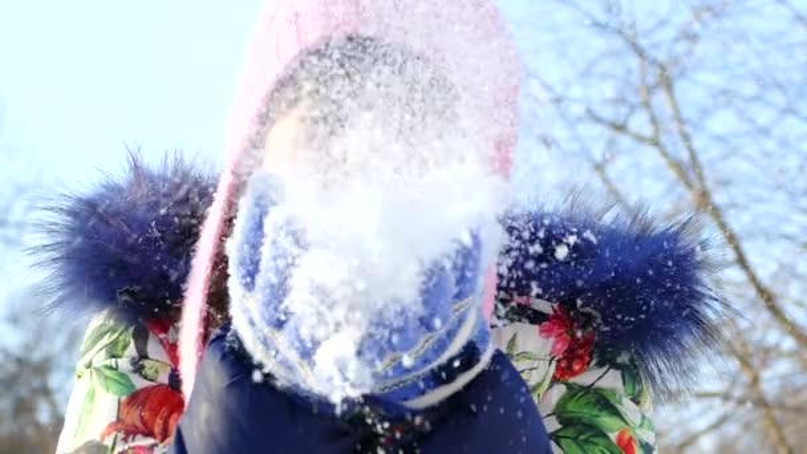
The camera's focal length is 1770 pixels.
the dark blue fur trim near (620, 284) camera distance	133.3 cm
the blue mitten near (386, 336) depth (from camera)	101.6 cm
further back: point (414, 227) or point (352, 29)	point (352, 29)
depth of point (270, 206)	105.6 cm
